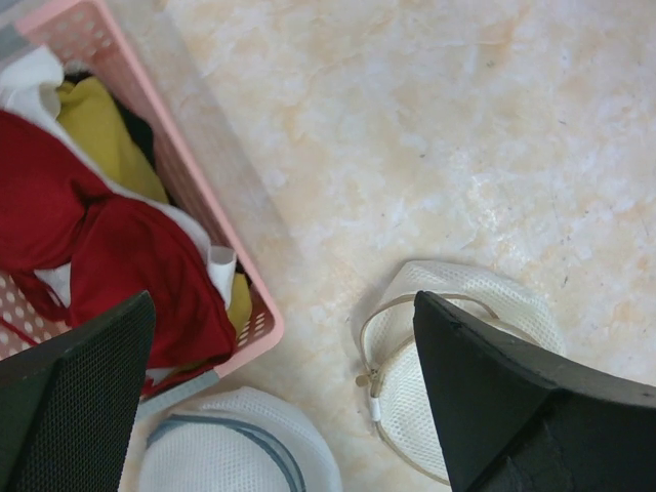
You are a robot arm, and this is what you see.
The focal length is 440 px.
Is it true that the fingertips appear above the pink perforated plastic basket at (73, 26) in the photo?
no
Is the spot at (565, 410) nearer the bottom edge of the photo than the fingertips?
yes
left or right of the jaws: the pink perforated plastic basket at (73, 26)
left
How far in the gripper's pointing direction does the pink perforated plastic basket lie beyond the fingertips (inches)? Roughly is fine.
10
